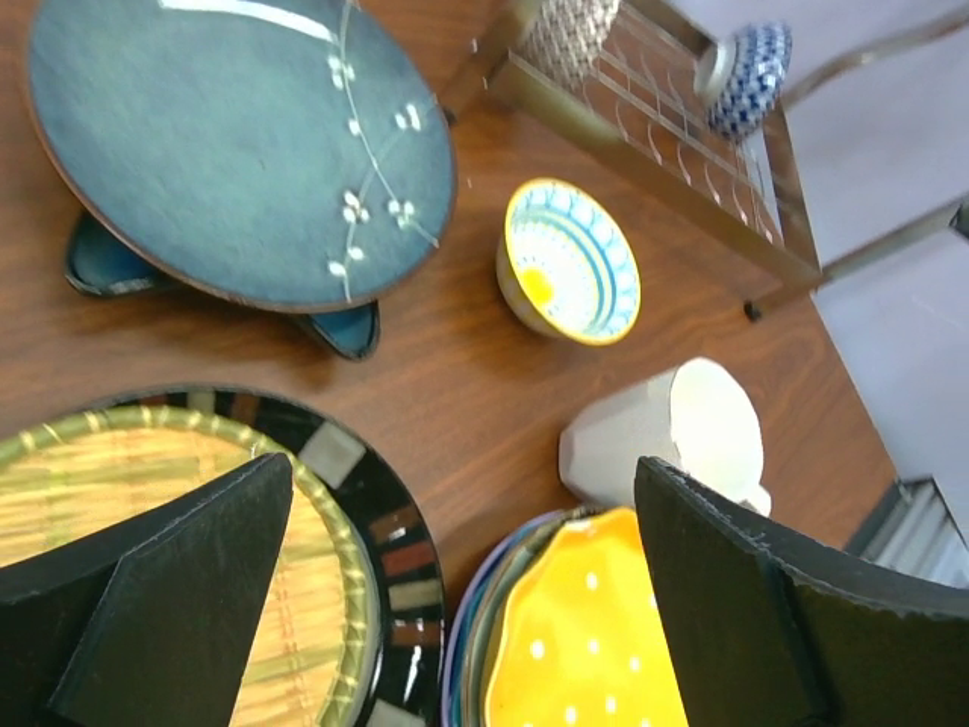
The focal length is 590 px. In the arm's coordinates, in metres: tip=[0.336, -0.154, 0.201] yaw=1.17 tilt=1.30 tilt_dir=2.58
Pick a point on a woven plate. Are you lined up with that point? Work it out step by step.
Woven plate: at (401, 695)
Going straight down, the gripper lands at: (298, 538)
Error right in the image ≈ 0.064 m
Error up in the image ≈ -0.069 m
Image right, in the arm's axes = (cos(yaw), sin(yaw)) = (cos(1.17), sin(1.17)) = (0.390, 0.921)
Image up, in the arm's axes = (-sin(yaw), cos(yaw)) = (-0.921, 0.390)
Move = error right × image right + error up × image up = 0.064 × (0.390, 0.921) + (-0.069) × (-0.921, 0.390) = (0.089, 0.032) m
Target = tip + move = (0.336, -0.154) + (0.089, 0.032) = (0.425, -0.122) m
Length of the move = √(0.089² + 0.032²) = 0.095 m
Lined up (within 0.02 m)? 0.095 ≥ 0.02, so no
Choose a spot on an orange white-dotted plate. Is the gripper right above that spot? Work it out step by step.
Orange white-dotted plate: at (583, 655)
Going straight down, the gripper lands at: (298, 538)
Error right in the image ≈ 0.155 m
Error up in the image ≈ -0.051 m
Image right, in the arm's axes = (cos(yaw), sin(yaw)) = (cos(1.17), sin(1.17)) = (0.390, 0.921)
Image up, in the arm's axes = (-sin(yaw), cos(yaw)) = (-0.921, 0.390)
Move = error right × image right + error up × image up = 0.155 × (0.390, 0.921) + (-0.051) × (-0.921, 0.390) = (0.107, 0.123) m
Target = tip + move = (0.336, -0.154) + (0.107, 0.123) = (0.443, -0.031) m
Length of the move = √(0.107² + 0.123²) = 0.163 m
Lined up (within 0.02 m)? 0.163 ≥ 0.02, so no
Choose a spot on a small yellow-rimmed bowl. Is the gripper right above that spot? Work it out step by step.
Small yellow-rimmed bowl: at (567, 264)
Going straight down, the gripper lands at: (298, 538)
Error right in the image ≈ 0.182 m
Error up in the image ≈ 0.222 m
Image right, in the arm's axes = (cos(yaw), sin(yaw)) = (cos(1.17), sin(1.17)) = (0.390, 0.921)
Image up, in the arm's axes = (-sin(yaw), cos(yaw)) = (-0.921, 0.390)
Move = error right × image right + error up × image up = 0.182 × (0.390, 0.921) + 0.222 × (-0.921, 0.390) = (-0.133, 0.254) m
Target = tip + move = (0.336, -0.154) + (-0.133, 0.254) = (0.203, 0.100) m
Length of the move = √((-0.133)² + 0.254²) = 0.287 m
Lined up (within 0.02 m)? 0.287 ≥ 0.02, so no
